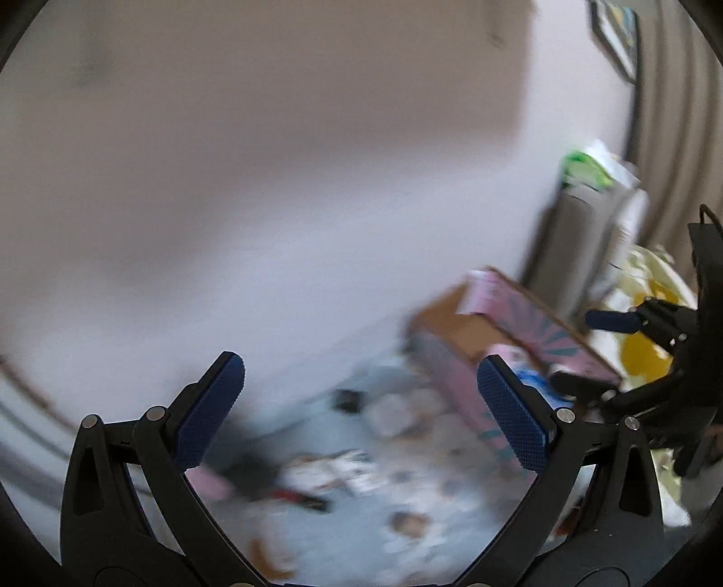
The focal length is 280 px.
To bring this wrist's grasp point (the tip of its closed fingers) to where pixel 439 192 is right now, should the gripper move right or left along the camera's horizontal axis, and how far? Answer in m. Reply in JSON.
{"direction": "right", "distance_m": 0.095}

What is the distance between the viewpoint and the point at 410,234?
1.065 feet

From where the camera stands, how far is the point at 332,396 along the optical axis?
0.418 meters

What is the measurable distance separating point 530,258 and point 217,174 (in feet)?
2.188

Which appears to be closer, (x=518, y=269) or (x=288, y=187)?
(x=288, y=187)

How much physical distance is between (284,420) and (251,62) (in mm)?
450

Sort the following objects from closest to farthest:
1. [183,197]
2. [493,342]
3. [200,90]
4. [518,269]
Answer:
[200,90]
[183,197]
[493,342]
[518,269]

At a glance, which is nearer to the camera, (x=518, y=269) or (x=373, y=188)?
(x=373, y=188)

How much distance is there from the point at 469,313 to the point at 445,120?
1.161 feet

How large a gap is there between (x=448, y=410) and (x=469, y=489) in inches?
5.34

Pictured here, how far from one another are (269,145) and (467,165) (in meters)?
0.243

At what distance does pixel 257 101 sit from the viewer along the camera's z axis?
6.53 inches

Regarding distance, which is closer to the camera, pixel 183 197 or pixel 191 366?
pixel 183 197

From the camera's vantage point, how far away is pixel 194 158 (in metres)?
0.168

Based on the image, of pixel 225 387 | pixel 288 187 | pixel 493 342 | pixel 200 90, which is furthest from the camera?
pixel 493 342

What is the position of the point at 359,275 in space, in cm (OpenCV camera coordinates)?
(-0.3, -1.1, 32.1)

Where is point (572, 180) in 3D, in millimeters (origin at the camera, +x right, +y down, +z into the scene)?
(480, -237, 463)

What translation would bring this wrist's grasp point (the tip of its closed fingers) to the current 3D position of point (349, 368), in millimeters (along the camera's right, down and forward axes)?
(-17, 96, 288)

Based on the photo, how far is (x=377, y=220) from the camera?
0.285m

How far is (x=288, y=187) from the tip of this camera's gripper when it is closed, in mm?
163

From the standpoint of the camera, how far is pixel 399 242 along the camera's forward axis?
1.053 feet

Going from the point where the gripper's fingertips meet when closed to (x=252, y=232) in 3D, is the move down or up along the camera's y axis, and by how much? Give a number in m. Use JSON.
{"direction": "up", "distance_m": 0.081}

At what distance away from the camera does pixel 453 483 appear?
0.297 metres

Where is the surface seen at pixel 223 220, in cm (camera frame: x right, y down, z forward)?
(-11.6, -5.4, 20.8)

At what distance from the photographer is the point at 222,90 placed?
0.480 feet

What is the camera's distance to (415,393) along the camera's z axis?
16.27 inches

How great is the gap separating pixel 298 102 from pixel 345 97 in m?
0.041
